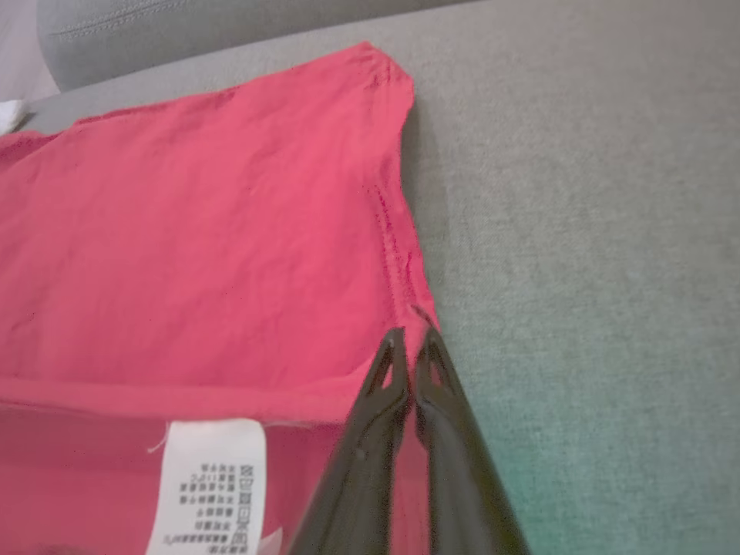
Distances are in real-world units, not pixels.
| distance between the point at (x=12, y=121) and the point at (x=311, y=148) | 0.24 m. |
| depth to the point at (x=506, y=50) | 0.21 m. |
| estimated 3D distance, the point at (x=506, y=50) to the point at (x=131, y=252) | 0.22 m. |
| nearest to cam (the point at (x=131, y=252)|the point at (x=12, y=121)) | The point at (x=131, y=252). |
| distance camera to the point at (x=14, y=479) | 0.15 m. |
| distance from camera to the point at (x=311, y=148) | 0.19 m. |
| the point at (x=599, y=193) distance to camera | 0.16 m. |
